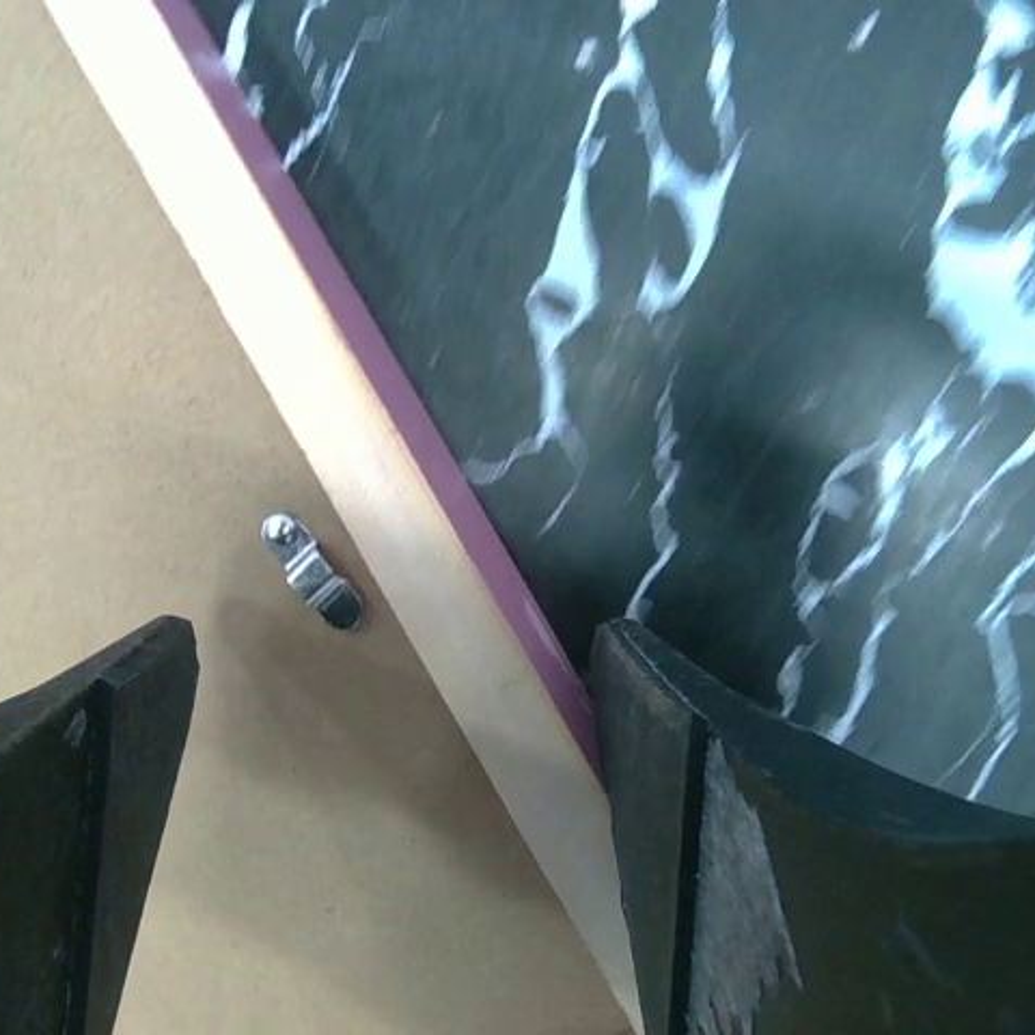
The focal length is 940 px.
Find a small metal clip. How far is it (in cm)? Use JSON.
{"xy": [315, 581], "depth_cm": 16.4}
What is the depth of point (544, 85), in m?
0.145
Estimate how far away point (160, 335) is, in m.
0.168
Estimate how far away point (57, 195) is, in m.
0.170
